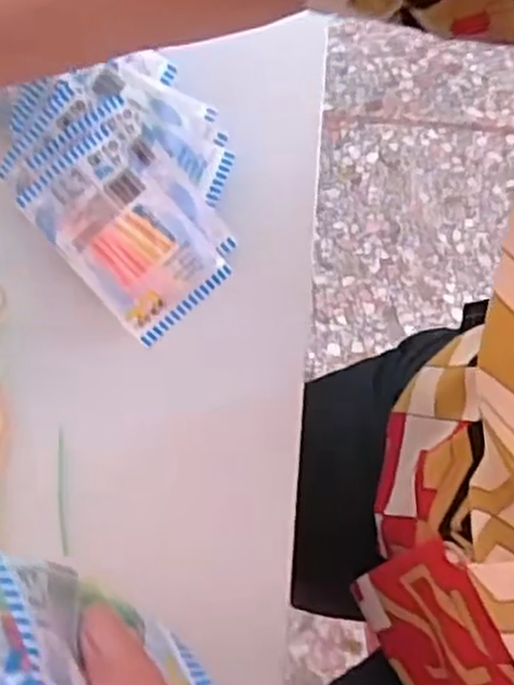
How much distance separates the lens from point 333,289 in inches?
48.73

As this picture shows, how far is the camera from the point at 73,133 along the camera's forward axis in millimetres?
435

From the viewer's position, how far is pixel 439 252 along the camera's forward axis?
1.28 meters

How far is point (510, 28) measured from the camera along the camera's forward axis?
0.35m

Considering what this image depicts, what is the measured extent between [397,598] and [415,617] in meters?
0.01

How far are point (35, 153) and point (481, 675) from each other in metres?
0.35

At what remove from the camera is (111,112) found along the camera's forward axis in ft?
1.45

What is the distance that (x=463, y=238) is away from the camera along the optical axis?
1299 millimetres

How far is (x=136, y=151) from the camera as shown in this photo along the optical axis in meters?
0.44

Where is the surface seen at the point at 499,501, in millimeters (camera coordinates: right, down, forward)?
(94, 63, 316)

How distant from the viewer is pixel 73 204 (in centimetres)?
42.6

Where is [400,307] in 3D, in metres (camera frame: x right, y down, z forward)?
(0.216, -0.051, 1.231)

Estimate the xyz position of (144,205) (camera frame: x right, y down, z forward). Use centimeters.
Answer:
(-6.1, -7.4, 43.7)

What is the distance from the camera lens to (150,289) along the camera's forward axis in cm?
43.3

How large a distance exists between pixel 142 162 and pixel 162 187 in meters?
0.02
